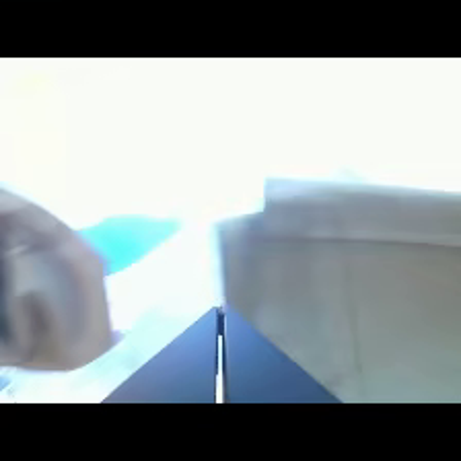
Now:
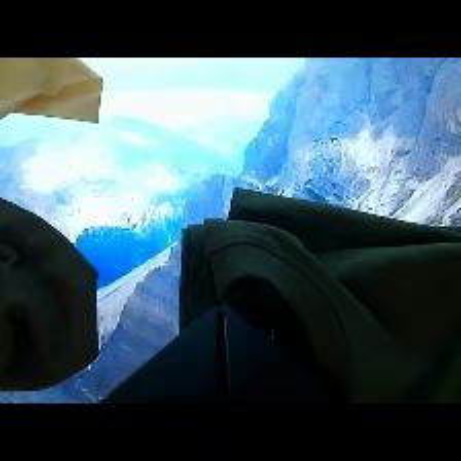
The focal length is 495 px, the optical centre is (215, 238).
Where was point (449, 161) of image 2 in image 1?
out of view
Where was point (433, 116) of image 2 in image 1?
out of view
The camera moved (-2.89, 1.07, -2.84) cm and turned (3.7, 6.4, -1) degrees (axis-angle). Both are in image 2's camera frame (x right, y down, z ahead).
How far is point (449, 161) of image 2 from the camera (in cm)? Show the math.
In image 1: out of view, so can't triangulate
Estimated depth: about 36.3 cm
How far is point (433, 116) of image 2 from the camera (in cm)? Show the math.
In image 1: out of view, so can't triangulate
Estimated depth: about 36.3 cm
